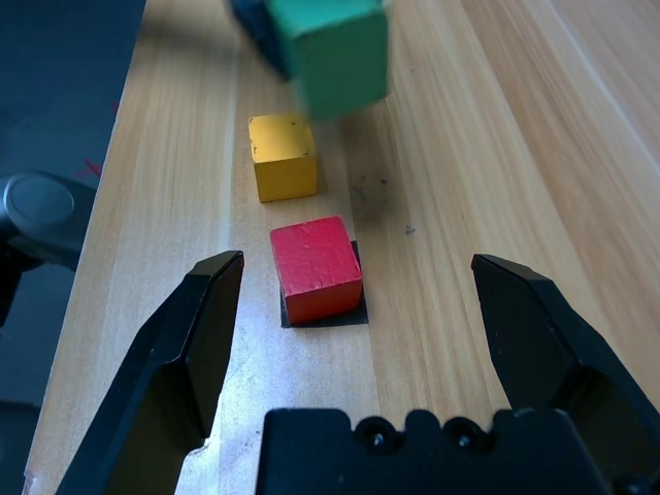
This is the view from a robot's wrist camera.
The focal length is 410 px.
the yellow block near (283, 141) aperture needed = 4 cm.
